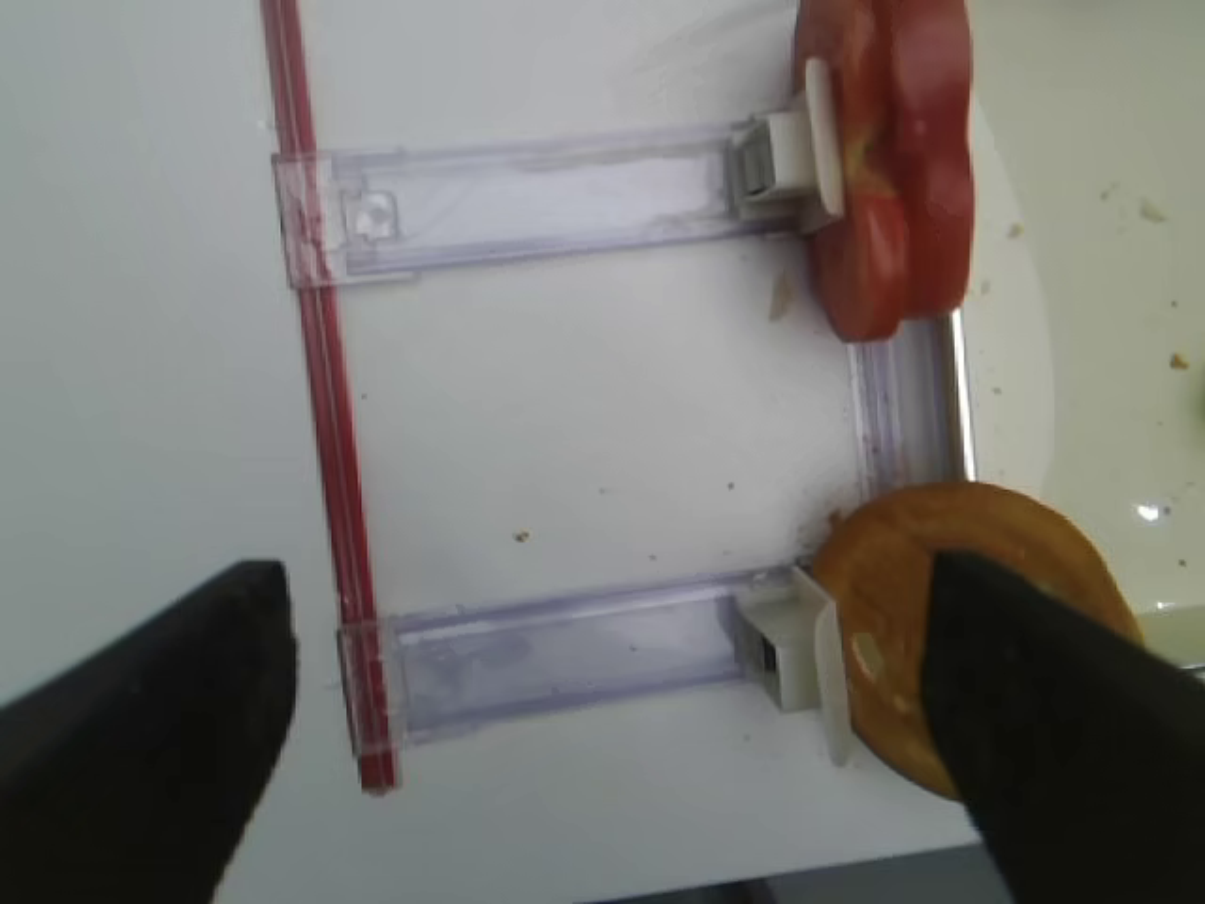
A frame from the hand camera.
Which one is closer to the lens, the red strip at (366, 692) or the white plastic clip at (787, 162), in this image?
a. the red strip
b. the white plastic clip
b. the white plastic clip
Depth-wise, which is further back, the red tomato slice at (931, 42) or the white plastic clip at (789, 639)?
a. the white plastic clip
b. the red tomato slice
a. the white plastic clip
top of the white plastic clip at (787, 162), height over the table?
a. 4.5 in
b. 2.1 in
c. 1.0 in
b. 2.1 in
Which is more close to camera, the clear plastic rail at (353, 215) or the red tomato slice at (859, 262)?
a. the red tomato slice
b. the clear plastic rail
a. the red tomato slice
